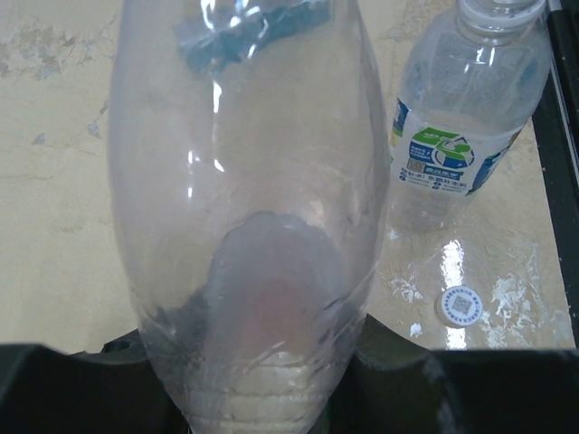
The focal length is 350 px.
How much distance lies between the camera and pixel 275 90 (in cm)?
36.9

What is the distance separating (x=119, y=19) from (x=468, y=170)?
1.603 ft

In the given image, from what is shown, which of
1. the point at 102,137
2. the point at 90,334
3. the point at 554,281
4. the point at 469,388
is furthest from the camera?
the point at 102,137

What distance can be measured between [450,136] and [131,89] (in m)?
0.369

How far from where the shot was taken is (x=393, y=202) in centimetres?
28.0

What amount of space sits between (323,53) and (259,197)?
0.189 metres

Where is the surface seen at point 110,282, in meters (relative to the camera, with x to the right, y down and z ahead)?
(-0.171, 0.058, 0.324)

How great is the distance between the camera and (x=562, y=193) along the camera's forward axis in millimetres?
286

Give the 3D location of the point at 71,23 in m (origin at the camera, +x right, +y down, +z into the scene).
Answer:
(-0.308, -0.272, 0.481)

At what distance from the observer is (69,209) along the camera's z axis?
364 millimetres

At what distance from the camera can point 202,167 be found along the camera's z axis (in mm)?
339

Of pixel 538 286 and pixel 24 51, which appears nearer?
pixel 538 286

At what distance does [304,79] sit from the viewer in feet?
1.234

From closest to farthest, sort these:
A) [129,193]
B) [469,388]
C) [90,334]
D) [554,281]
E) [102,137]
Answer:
1. [469,388]
2. [554,281]
3. [90,334]
4. [129,193]
5. [102,137]

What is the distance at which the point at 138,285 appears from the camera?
0.315 metres

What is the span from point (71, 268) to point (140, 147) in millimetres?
137

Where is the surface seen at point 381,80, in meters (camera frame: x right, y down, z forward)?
(0.087, -0.142, 0.356)

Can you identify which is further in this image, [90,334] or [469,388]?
[90,334]

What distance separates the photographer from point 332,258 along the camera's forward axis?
296mm

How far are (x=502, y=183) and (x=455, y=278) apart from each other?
0.093m

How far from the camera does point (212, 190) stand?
330 mm

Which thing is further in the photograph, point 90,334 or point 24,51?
point 24,51

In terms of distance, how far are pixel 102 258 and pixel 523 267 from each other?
14.41 inches
